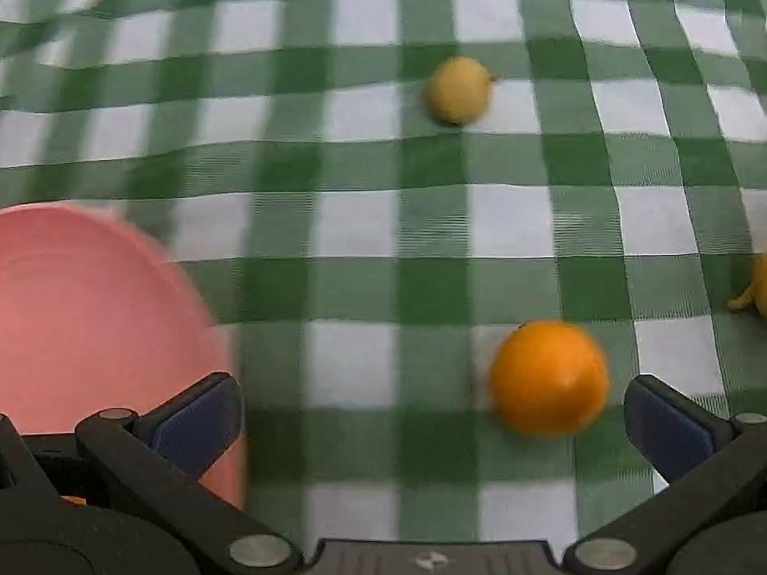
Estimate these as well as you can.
Prompt: In the picture, is the pink plate at column 45, row 317 further left or further right than the small orange fruit at column 551, row 378?
Response: Left

Prompt: So the gripper opens to 3 in. Is the small orange fruit at column 551, row 378 too wide for it? (Y/N)
Response: N

